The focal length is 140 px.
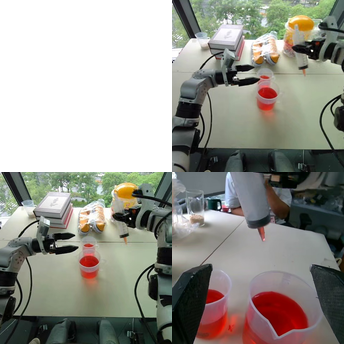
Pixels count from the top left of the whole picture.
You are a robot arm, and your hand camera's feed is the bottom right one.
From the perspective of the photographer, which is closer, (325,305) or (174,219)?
(325,305)

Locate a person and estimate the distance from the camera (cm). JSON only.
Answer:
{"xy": [275, 202], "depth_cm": 92.7}

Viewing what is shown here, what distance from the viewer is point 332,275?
7.7 cm

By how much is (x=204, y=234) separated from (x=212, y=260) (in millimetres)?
163

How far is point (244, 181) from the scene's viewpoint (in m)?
0.176

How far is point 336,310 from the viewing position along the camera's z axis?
7.3 cm

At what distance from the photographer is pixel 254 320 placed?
0.530 feet

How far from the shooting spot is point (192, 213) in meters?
0.517

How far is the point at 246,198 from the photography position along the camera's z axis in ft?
0.618

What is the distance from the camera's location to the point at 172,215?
0.416 m

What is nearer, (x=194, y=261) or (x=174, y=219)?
(x=194, y=261)

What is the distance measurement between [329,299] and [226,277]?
0.159 meters

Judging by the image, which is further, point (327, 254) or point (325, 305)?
point (327, 254)

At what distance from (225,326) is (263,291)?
90 mm

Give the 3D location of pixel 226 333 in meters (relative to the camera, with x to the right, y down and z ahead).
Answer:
(-0.051, 0.123, 0.224)

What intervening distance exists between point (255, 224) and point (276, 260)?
234 mm

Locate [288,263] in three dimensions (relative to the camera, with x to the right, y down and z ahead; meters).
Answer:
(0.089, 0.016, 0.430)

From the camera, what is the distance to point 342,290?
0.229 feet
